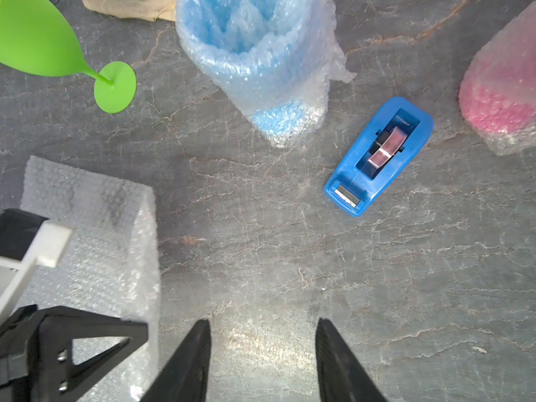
If the gripper and the blue tape dispenser were listed in the camera's left-to-right order, would the blue tape dispenser come last?
Answer: Yes.
Say the blue tape dispenser is blown rightward. Does it drift toward the middle or the edge of the image?
Answer: The edge.
